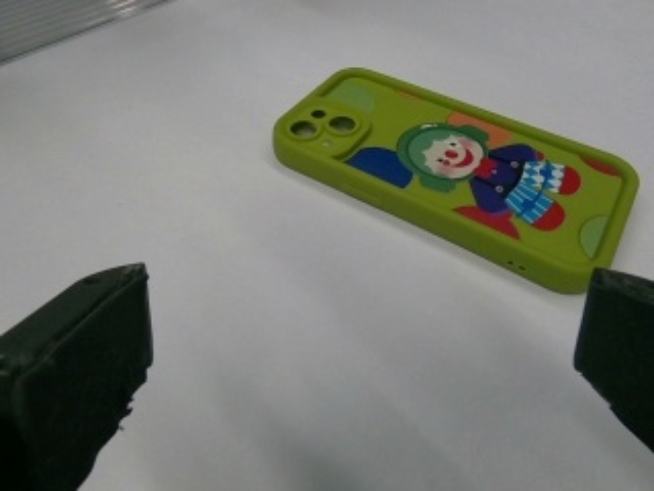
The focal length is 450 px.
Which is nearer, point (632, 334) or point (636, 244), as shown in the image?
point (632, 334)

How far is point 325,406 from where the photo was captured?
5.57 inches

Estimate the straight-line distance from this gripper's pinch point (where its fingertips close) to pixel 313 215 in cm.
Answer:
8.2

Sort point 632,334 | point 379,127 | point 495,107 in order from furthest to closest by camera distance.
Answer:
point 495,107, point 379,127, point 632,334

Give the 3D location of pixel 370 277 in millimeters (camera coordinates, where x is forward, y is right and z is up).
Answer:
(172, 17, -12)

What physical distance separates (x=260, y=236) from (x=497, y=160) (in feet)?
0.355

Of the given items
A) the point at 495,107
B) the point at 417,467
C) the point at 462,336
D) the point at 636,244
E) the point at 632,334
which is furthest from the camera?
the point at 495,107

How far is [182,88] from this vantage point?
0.253 meters

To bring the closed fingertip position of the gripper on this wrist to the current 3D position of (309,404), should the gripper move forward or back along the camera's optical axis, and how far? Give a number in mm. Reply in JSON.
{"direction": "forward", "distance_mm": 29}

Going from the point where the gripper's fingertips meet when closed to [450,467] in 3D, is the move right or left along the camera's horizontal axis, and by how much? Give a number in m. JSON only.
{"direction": "right", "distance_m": 0.029}

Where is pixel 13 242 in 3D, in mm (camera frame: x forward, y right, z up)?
(185, -133, 1)

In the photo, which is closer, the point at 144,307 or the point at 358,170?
the point at 144,307

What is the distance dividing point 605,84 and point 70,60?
0.320m

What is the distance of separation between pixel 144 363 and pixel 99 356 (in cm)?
1.4

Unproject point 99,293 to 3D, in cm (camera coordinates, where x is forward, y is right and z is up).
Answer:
(7.2, -3.7, -0.8)

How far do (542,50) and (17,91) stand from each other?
317 mm

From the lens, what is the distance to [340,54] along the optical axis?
27.5 centimetres

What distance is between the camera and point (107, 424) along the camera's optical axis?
0.071 metres

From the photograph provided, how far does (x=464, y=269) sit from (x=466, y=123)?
0.078 metres

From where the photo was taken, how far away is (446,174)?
191 mm

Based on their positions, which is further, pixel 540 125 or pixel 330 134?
pixel 540 125

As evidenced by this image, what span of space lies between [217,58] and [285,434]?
0.750 ft

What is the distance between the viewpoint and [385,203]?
0.619 feet

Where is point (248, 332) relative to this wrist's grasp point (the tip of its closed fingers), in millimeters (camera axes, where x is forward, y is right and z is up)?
(46, -35, -25)

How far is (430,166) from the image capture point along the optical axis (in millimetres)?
194

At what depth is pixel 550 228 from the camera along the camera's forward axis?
17.2 cm

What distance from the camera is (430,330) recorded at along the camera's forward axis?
158mm
